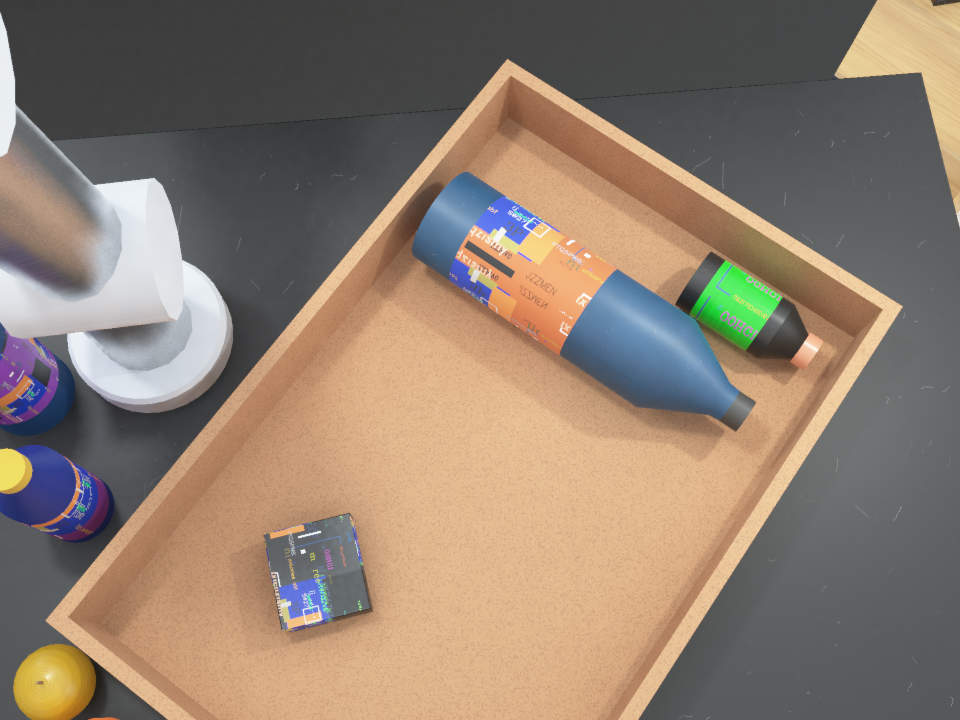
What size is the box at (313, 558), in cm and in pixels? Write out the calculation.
Physical span ≈ 8.1 cm
Edge pixels: (306, 523), (327, 622)
Apparent span = √((327 - 306)² + (622 - 523)²) = 101 px
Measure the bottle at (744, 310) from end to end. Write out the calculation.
Physical span ≈ 12.1 cm
Edge pixels: (692, 277), (813, 355)
Apparent span = √((813 - 692)² + (355 - 277)²) = 144 px
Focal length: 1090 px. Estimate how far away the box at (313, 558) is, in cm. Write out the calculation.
Depth = focal length · physical span / apparent span = 1090 · 8.1 / 101 = 87.4 cm
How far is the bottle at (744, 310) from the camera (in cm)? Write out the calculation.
Depth = focal length · physical span / apparent span = 1090 · 12.1 / 144 = 91.6 cm
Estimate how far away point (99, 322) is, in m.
0.775
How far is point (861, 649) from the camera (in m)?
0.889
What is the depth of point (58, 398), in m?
0.918
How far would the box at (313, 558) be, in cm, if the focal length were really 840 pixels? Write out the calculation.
Depth = focal length · physical span / apparent span = 840 · 8.1 / 101 = 67.4 cm
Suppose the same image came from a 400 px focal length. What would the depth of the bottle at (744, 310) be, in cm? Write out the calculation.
Depth = focal length · physical span / apparent span = 400 · 12.1 / 144 = 33.6 cm
